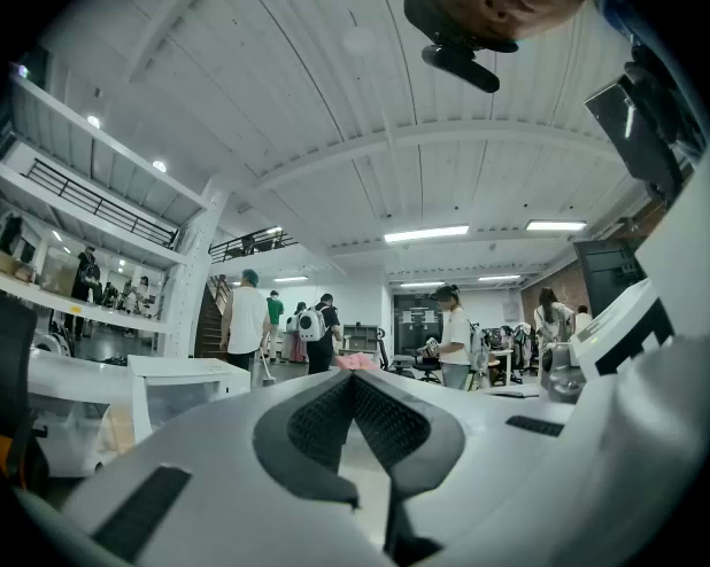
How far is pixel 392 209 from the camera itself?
239.8cm

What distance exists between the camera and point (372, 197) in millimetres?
2203

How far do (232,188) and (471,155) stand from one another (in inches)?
104.29

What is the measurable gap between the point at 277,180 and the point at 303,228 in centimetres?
110.4

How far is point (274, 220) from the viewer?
2.247 m

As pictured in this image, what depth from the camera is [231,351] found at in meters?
1.379

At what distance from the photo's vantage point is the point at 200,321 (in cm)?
255.8

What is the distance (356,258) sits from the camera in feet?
13.314

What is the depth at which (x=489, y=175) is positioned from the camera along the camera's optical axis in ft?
5.195

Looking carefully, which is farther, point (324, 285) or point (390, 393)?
point (324, 285)

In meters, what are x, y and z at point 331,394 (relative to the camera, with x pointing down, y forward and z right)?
(0.060, 0.084, -0.013)

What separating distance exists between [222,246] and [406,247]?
5.998 meters

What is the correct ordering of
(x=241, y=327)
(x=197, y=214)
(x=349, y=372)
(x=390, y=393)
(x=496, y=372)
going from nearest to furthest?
(x=390, y=393), (x=349, y=372), (x=197, y=214), (x=241, y=327), (x=496, y=372)

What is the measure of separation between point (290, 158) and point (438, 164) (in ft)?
5.365

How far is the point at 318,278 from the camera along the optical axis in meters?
4.726

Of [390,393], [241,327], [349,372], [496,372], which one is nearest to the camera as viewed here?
[390,393]

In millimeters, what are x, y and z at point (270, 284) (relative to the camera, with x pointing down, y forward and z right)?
(12, 5010, -2600)

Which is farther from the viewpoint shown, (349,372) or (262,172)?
(262,172)

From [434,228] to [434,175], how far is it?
26.87 inches

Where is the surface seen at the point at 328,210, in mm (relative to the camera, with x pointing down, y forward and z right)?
(-1094, 2463, -399)

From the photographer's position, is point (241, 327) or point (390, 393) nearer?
point (390, 393)

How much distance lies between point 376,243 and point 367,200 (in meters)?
1.102

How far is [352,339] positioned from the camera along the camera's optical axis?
4.049 m
